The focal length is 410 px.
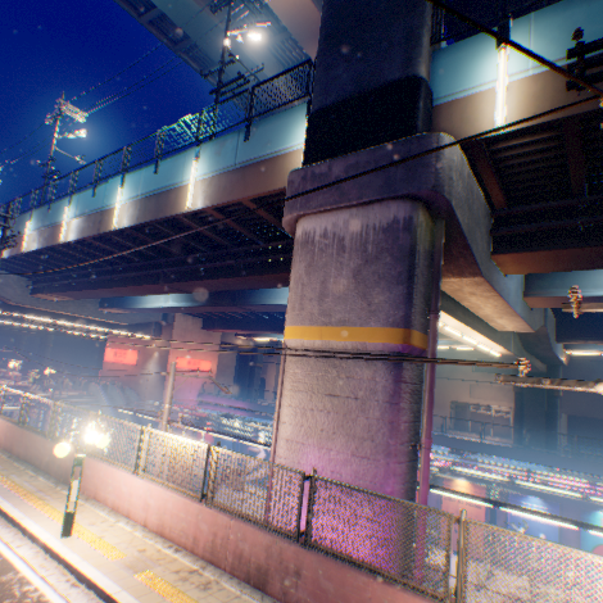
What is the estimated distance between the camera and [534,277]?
1597cm

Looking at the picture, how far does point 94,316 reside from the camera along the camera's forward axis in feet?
113

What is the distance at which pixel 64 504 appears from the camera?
10.1 meters

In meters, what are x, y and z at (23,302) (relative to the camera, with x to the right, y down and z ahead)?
(-20.94, 0.11, 30.14)

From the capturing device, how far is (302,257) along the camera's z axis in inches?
405

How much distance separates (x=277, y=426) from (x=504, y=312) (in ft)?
31.5

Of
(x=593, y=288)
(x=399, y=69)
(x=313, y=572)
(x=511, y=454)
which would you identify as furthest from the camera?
(x=511, y=454)

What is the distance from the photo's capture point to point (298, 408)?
372 inches

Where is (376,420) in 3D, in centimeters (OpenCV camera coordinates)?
(151, 243, 830)

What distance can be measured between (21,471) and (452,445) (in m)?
24.5

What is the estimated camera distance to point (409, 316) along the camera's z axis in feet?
27.8

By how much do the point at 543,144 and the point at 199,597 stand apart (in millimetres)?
11449

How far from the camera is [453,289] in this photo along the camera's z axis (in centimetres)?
1250

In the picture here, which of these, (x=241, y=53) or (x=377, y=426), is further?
(x=241, y=53)

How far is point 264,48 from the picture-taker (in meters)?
26.8

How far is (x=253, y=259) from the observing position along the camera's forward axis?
54.9 feet

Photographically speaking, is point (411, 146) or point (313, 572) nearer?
point (313, 572)

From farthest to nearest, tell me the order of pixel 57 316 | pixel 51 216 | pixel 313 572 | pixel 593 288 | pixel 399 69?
1. pixel 57 316
2. pixel 51 216
3. pixel 593 288
4. pixel 399 69
5. pixel 313 572

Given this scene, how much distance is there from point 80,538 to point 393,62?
12746mm

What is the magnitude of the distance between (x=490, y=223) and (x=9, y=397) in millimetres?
39061

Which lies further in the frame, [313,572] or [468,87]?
[468,87]

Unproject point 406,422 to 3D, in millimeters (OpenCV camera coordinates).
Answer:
(2128, 2504, 8389)

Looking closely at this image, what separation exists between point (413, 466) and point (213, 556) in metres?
4.49
